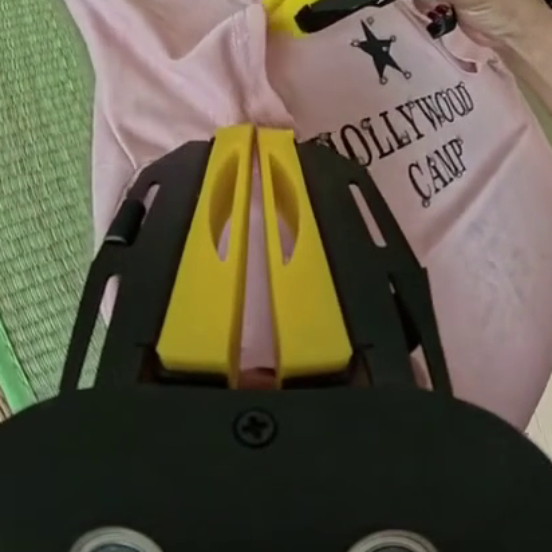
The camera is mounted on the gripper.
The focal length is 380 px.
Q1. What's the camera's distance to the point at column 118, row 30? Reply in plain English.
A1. From the viewpoint of this photo, the point at column 118, row 30 is 21.3 cm away.

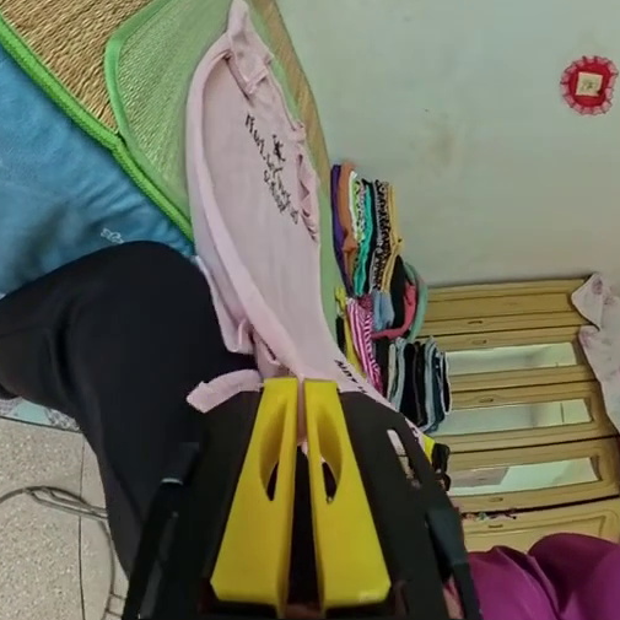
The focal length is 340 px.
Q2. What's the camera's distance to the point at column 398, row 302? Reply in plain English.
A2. From the viewpoint of this photo, the point at column 398, row 302 is 222.1 cm away.

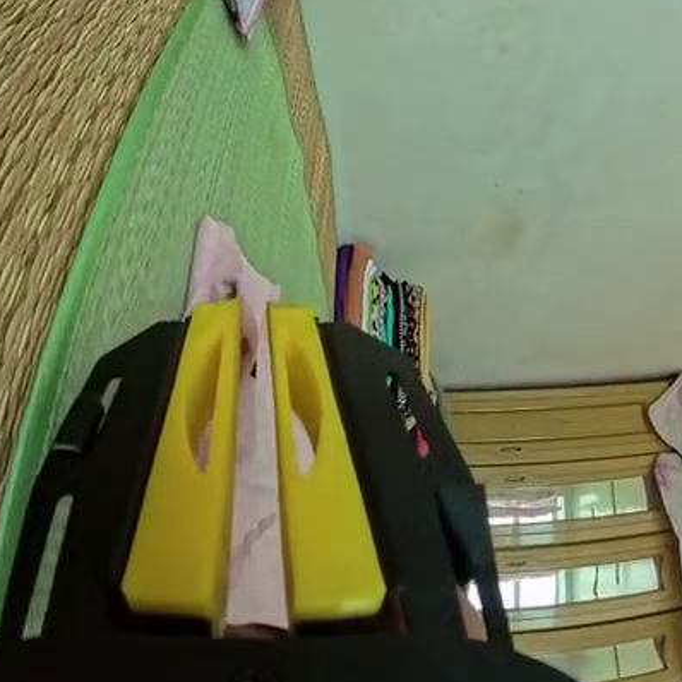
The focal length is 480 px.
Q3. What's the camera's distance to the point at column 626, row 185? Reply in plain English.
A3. From the viewpoint of this photo, the point at column 626, row 185 is 137.4 cm away.

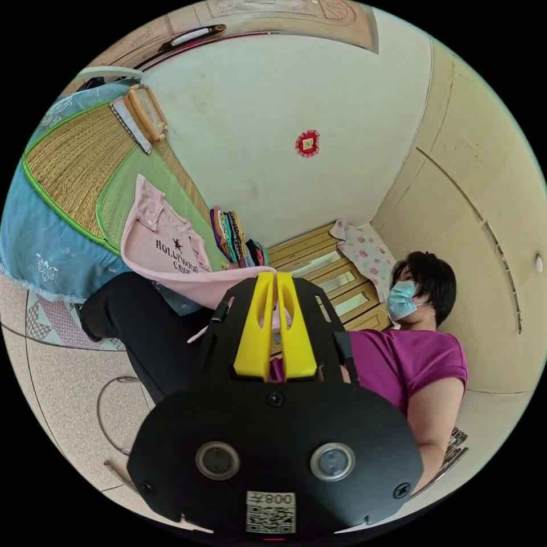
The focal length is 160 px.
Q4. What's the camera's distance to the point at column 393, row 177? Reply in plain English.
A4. From the viewpoint of this photo, the point at column 393, row 177 is 230.4 cm away.

